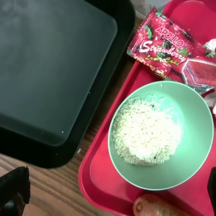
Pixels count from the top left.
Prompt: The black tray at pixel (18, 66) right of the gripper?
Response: No

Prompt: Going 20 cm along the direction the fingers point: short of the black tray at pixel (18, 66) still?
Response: No

